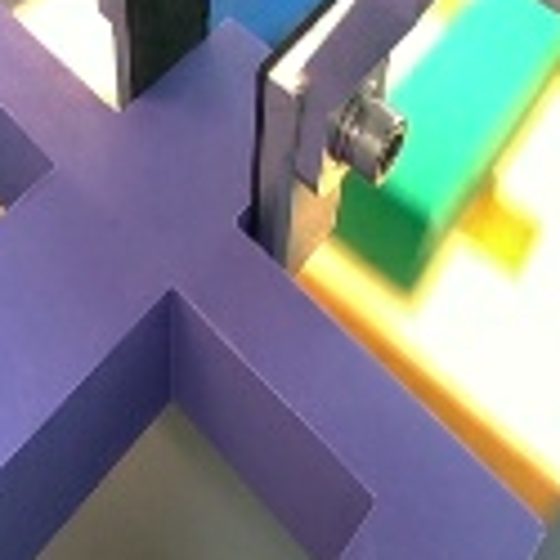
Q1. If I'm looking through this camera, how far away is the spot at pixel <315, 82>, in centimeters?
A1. 12.0

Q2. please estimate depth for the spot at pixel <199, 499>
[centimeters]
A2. 23.8

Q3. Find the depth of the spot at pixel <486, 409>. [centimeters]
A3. 21.4

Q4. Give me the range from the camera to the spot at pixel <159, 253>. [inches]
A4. 5.2

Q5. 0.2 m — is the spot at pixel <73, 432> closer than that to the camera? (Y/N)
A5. Y

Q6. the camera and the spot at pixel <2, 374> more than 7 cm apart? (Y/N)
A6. Y

